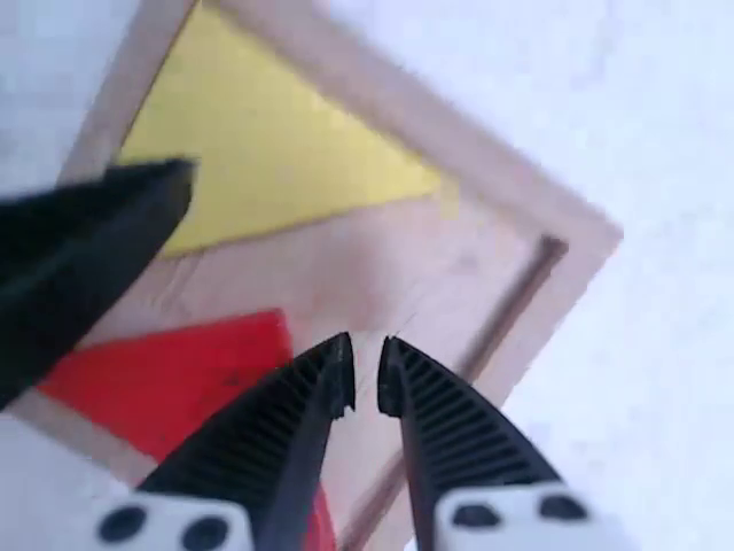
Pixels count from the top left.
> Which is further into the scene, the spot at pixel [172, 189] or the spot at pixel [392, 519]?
spot at pixel [392, 519]
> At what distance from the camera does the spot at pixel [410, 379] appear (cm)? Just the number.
11.4
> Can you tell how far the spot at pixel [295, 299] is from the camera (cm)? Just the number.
13.7
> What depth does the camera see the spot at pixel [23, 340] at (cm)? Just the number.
6.4
